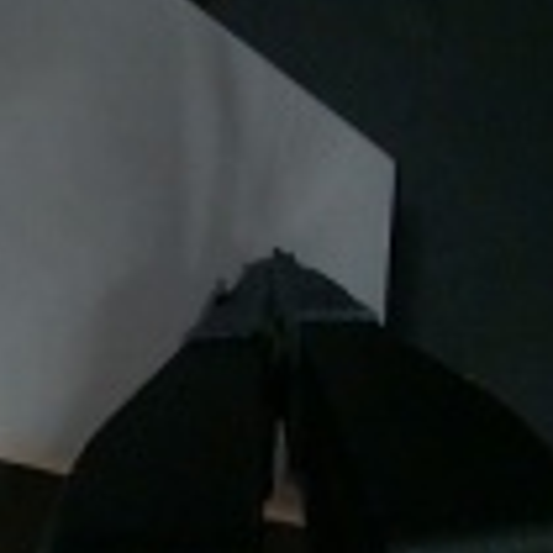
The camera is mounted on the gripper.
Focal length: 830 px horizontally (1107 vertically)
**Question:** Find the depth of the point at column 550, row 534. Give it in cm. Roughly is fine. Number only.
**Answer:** 8

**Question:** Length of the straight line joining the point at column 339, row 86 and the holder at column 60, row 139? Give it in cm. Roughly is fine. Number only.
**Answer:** 12

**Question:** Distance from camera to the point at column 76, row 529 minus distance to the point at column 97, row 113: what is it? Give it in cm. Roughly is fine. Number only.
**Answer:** -5

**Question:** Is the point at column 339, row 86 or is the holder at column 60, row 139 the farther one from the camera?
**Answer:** point at column 339, row 86

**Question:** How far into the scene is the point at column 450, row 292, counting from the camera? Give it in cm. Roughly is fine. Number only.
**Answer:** 22

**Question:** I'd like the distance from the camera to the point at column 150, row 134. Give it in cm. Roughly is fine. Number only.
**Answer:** 14

